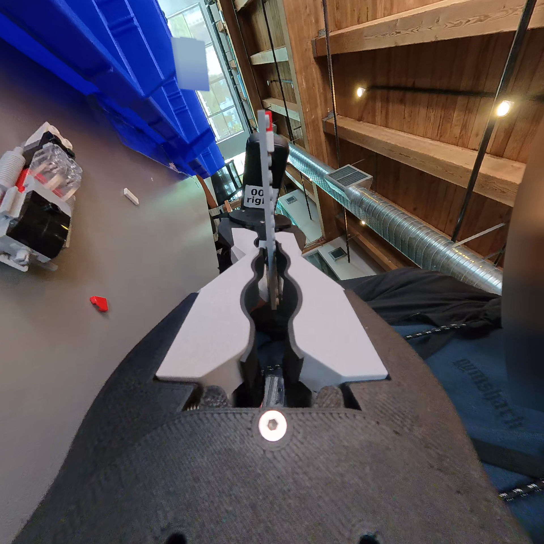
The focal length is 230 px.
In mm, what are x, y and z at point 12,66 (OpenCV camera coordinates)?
(-168, -133, 147)

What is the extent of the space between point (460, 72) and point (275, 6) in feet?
12.003

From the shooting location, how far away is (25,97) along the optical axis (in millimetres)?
147

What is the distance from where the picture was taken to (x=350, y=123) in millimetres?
3894

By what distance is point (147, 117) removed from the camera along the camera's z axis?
28.8 cm

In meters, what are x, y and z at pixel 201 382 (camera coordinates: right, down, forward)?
(-0.020, 0.031, 0.063)

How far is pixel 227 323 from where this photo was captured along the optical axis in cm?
8.1

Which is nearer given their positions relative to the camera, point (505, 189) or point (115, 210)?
point (115, 210)

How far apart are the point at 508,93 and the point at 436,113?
2.466 ft

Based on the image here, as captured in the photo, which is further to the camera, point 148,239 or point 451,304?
point 451,304

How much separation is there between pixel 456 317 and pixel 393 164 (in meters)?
4.091

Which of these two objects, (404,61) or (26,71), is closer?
(26,71)

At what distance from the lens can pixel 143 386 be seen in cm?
6.2

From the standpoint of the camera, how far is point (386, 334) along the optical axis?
76 mm

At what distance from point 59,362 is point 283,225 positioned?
0.208 m

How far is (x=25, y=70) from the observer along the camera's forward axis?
0.157 m

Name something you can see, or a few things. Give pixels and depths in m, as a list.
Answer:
- table (132,279): 0.170 m
- long grey lego plate (266,182): 0.117 m

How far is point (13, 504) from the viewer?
0.067 metres
